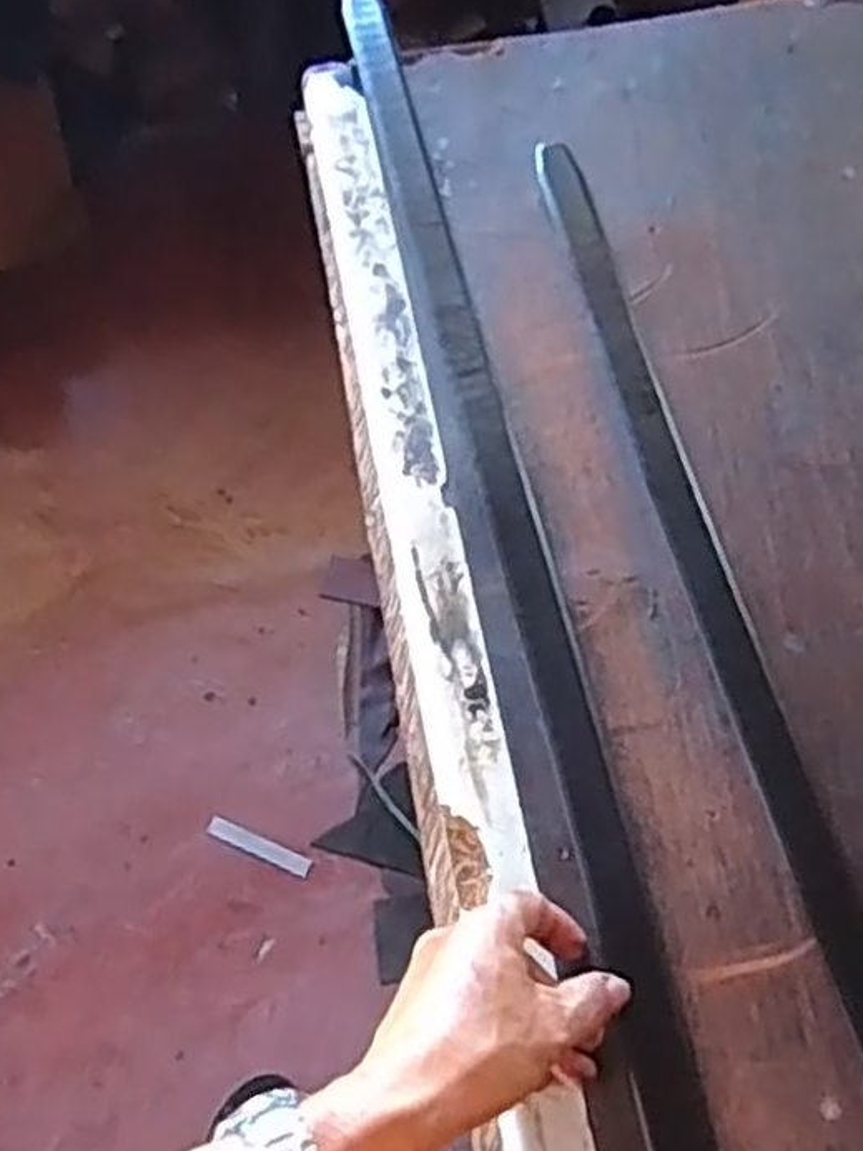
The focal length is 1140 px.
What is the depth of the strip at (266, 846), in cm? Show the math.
Endpoints: (208, 824), (311, 872)
Physical size ≈ 14.1 cm
Size in pixels = √((311 - 208)² + (872 - 824)²) = 114 px
Depth = focal length · physical size / size in pixels = 1140 · 14.1 / 114 = 141.0 cm
